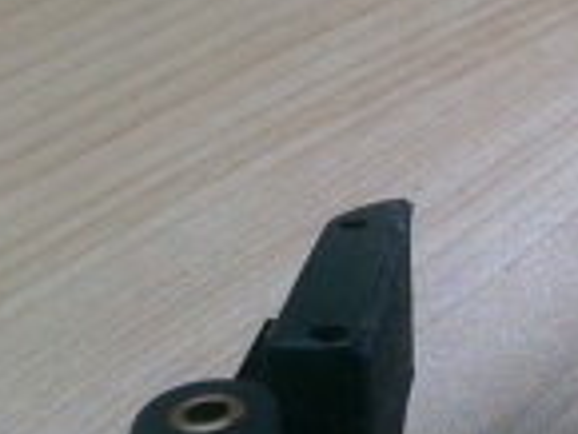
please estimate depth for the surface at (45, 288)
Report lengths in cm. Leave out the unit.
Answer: 15.0
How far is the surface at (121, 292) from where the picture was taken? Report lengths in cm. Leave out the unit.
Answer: 14.8
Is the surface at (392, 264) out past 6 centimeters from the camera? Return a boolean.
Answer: True
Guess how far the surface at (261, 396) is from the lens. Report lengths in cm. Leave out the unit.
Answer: 7.3
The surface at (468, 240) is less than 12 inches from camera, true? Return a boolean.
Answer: True
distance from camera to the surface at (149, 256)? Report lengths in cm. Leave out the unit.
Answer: 15.2
